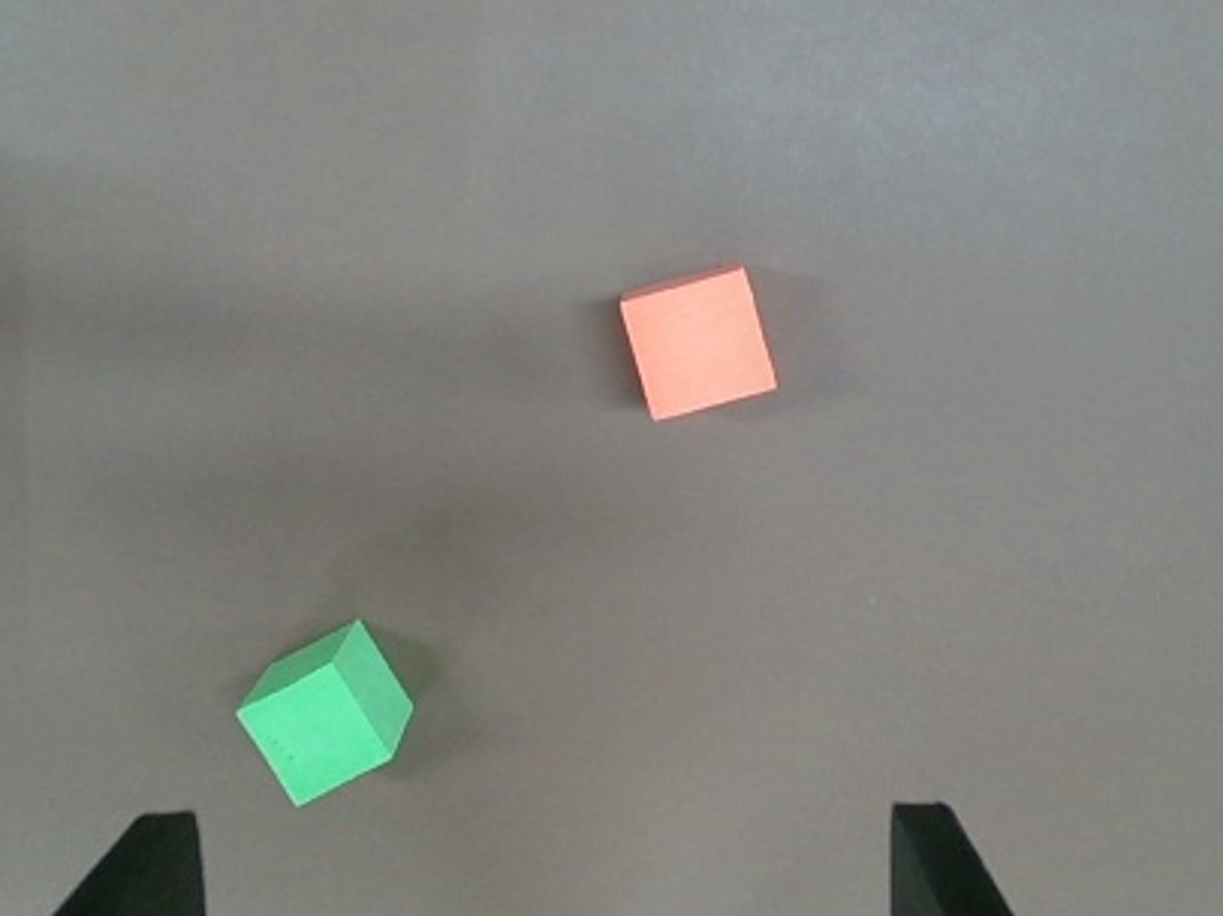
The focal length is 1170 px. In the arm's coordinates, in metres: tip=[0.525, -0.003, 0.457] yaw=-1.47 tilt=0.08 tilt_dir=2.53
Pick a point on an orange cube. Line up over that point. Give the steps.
Orange cube: at (694, 323)
Going straight down, the gripper lands at: (639, 375)
Offset right in the picture: about 0.027 m
Offset up in the picture: about 0.024 m
Picture right, in the arm's axes = (cos(yaw), sin(yaw)) = (cos(-1.47), sin(-1.47)) = (0.101, -0.995)
Picture up, in the arm's axes = (-sin(yaw), cos(yaw)) = (0.995, 0.101)
Move = offset right * picture right + offset up * picture up = 0.027 * (0.101, -0.995) + 0.024 * (0.995, 0.101) = (0.027, -0.024) m
Goal = tip + move = (0.525, -0.003) + (0.027, -0.024) = (0.552, -0.027) m
Distance to move = sqrt(0.027^2 + (-0.024)^2) = 0.036 m
Already lined up (within 0.02 m)? 0.036 >= 0.02, so no
